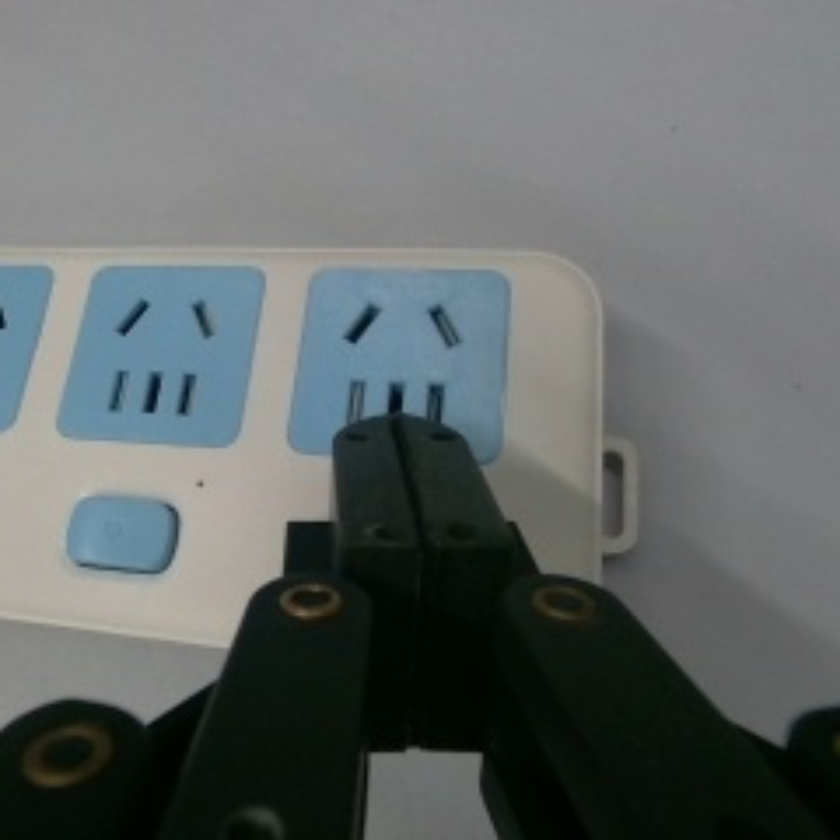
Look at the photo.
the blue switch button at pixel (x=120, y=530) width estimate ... 11 millimeters
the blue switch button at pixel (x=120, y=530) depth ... 124 millimeters
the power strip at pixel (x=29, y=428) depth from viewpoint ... 134 millimeters
